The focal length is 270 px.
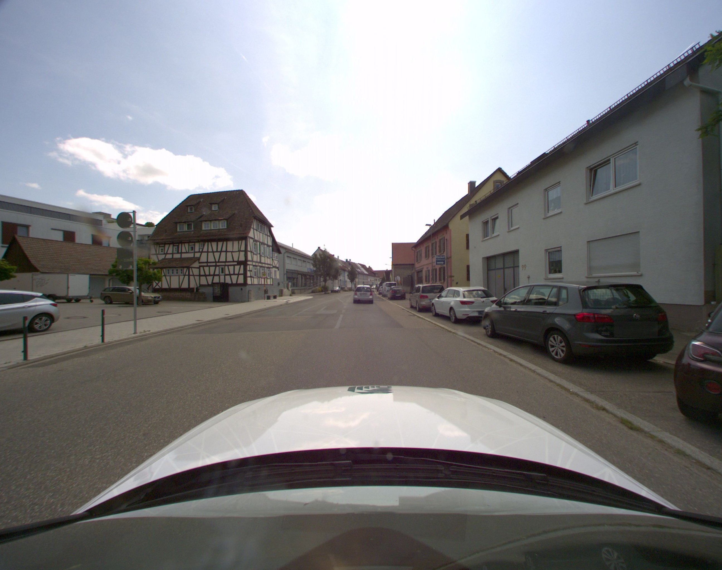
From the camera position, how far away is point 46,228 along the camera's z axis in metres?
35.6

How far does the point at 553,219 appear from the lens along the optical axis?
12559mm

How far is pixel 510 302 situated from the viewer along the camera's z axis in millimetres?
7185

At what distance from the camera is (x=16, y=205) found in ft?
114

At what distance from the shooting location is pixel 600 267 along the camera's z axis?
10227mm

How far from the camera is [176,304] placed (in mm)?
21891

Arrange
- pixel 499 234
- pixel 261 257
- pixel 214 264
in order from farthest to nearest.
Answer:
pixel 261 257
pixel 214 264
pixel 499 234

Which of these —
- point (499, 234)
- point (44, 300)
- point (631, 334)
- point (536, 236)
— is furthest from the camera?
point (499, 234)

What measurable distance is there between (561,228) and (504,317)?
7.90m

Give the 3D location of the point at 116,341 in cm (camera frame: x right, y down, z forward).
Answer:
(-784, 179, 848)

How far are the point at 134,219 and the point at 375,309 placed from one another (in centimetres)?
1260

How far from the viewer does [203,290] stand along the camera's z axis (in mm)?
27802

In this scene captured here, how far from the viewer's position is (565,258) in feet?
38.7

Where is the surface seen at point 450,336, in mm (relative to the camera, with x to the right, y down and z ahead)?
(2480, 1554, 7954)

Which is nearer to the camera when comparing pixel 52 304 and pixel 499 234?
pixel 52 304

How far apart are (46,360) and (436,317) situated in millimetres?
12345

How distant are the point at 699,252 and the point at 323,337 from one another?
412 inches

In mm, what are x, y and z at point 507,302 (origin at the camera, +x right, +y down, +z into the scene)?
(3799, 507, 7250)

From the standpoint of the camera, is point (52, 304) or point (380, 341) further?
point (52, 304)

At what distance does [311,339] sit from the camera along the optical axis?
7423mm

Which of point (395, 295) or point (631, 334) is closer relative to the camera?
point (631, 334)

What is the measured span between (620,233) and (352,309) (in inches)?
510

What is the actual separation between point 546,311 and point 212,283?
2972cm
